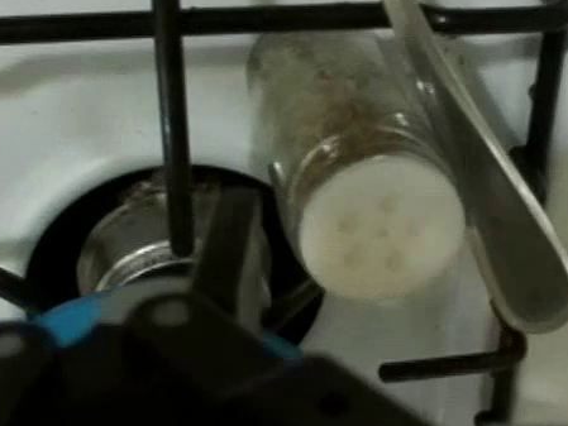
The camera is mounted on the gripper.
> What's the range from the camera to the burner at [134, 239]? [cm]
29.6 cm.
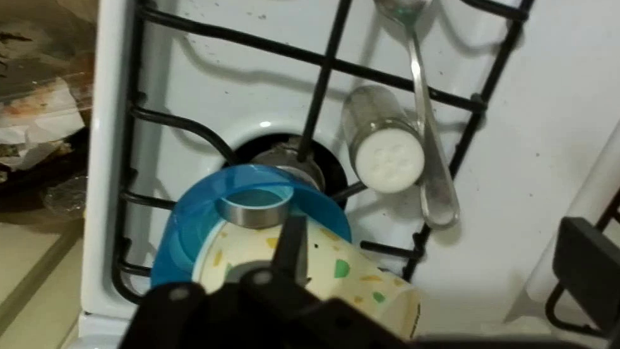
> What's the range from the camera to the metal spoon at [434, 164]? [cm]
27.7 cm.
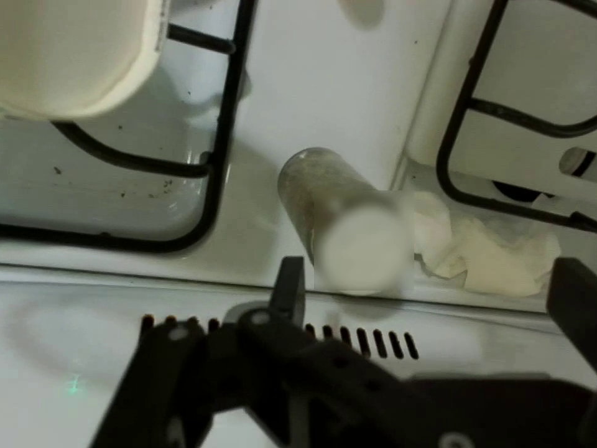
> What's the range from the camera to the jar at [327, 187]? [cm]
19.1 cm.
